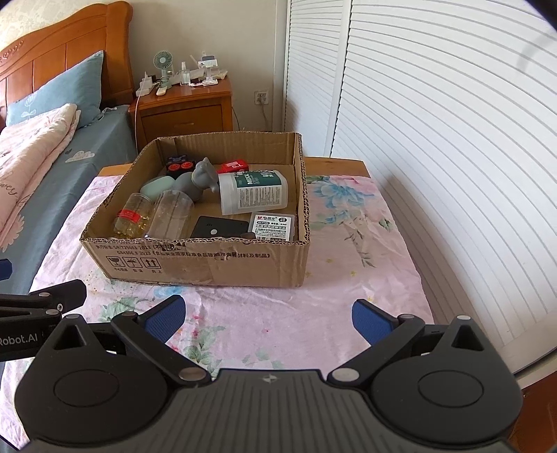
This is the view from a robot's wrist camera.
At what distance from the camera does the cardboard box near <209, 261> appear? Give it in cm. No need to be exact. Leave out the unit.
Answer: 25
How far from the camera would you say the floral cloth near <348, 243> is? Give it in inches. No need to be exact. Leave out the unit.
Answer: 13
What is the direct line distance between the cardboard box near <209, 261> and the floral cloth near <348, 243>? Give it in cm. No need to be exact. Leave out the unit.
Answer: 18
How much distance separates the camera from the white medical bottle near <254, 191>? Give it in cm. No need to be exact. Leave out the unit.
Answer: 30
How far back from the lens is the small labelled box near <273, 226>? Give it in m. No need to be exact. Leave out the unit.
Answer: 0.31
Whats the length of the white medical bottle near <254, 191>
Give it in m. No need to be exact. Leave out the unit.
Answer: 0.08
